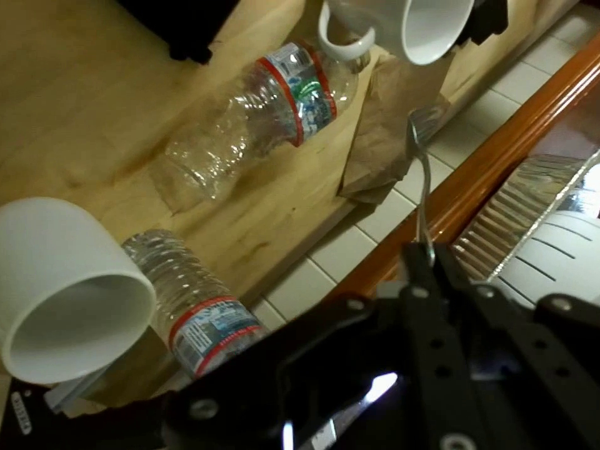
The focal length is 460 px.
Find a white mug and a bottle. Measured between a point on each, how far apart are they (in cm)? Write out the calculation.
White mug: at (87, 308), depth ~ 30.3 cm
Bottle: at (293, 91), depth ~ 35.0 cm
Difference in the image plane ~ 20.5 cm
Depth difference = 35.0 - 30.3 = 4.7 cm
Total distance = sqrt(difference in the image plane**2 + depth difference**2) = sqrt(20.5**2 + 4.7**2) = 21.0 cm
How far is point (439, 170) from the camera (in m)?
0.688
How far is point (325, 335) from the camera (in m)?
0.106
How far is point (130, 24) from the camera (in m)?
0.280
